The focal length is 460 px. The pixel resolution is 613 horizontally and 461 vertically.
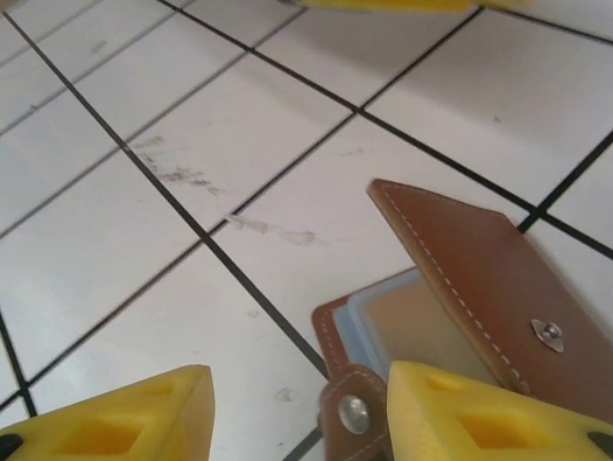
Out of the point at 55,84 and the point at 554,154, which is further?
the point at 55,84

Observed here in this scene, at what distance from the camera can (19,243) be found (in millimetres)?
245

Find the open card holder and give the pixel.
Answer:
[501, 283]

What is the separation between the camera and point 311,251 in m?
0.20

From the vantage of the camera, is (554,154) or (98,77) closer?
(554,154)

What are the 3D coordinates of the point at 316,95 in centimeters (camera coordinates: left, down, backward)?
(-0.5, -7.4, -25.0)

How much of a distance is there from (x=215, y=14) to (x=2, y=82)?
18.5 cm

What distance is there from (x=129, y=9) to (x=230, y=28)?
4.64 inches

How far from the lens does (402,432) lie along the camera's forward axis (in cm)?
8.5

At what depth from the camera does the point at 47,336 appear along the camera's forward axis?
0.674 ft

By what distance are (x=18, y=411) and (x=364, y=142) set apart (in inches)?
7.56

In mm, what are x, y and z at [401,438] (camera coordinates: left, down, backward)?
(-17, 38, -86)

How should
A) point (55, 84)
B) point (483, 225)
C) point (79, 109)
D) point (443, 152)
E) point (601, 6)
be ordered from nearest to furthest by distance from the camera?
point (483, 225)
point (443, 152)
point (601, 6)
point (79, 109)
point (55, 84)

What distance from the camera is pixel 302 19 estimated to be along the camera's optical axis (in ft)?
0.96

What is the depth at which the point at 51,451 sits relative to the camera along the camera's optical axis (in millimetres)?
61

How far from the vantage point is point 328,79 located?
0.26 m

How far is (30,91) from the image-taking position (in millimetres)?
335

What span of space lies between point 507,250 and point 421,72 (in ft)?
0.41
